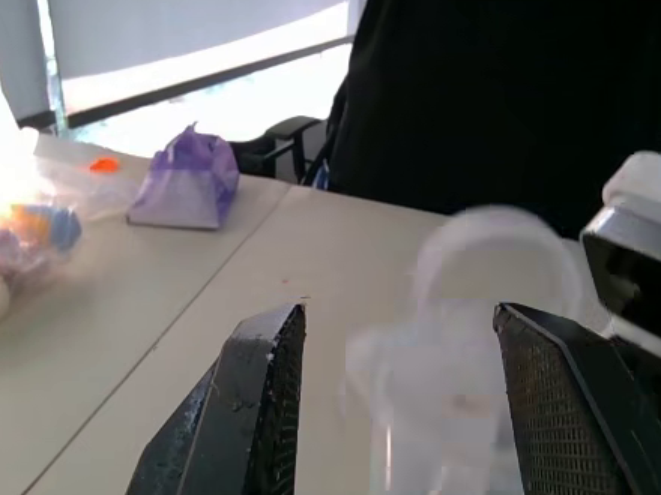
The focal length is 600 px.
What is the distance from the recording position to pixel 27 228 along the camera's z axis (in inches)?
18.26

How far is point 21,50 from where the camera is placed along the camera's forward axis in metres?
0.939

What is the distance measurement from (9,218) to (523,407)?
465 mm

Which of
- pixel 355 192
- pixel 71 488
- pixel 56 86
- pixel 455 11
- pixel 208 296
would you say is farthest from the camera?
pixel 56 86

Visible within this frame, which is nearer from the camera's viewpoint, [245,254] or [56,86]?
[245,254]

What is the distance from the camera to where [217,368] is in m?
0.075

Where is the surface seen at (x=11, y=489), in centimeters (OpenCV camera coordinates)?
(-17.9, 13.6, 32.4)

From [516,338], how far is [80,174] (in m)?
0.565

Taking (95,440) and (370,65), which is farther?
(370,65)

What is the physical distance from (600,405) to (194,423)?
46 millimetres

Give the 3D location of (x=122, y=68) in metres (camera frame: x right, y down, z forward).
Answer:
(-0.401, -0.344, 1.154)

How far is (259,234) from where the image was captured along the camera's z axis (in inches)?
24.02

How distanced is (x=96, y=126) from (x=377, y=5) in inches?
25.03

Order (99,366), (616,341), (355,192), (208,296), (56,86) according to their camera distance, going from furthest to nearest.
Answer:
(56,86) > (355,192) > (208,296) > (99,366) > (616,341)

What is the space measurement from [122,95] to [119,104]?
18 mm

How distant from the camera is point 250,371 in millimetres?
73

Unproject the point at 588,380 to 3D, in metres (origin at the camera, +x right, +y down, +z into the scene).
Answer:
(0.031, 0.016, 0.070)

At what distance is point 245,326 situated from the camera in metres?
0.088

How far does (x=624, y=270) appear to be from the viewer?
14.9 cm

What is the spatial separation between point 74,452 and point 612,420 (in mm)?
357

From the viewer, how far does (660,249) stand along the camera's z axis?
0.445ft

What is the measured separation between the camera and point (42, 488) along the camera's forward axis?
32.6cm

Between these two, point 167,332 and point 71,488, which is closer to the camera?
point 71,488
